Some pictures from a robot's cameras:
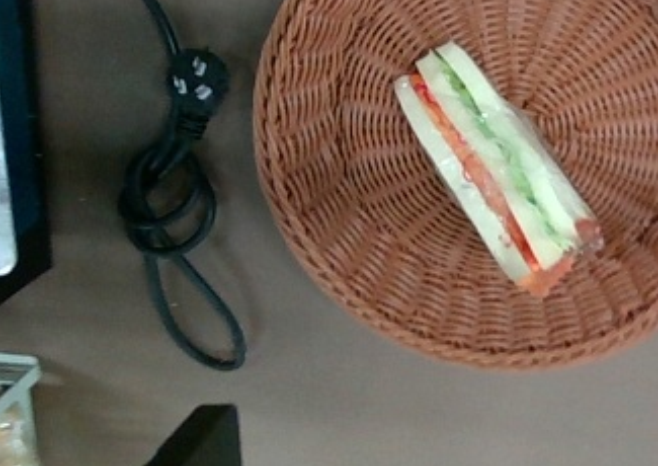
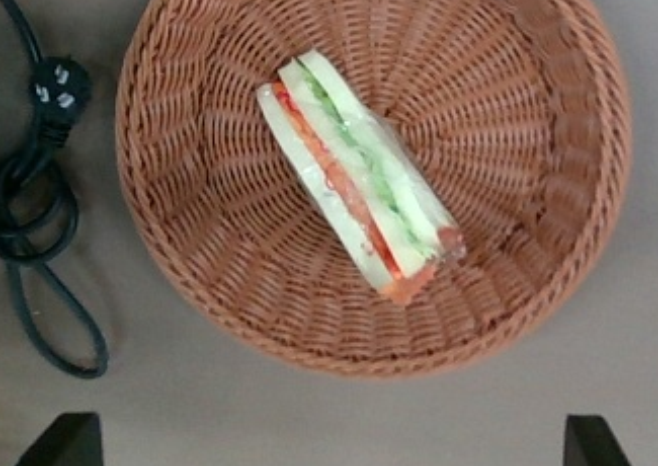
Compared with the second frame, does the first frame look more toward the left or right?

left

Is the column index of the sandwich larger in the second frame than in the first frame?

no

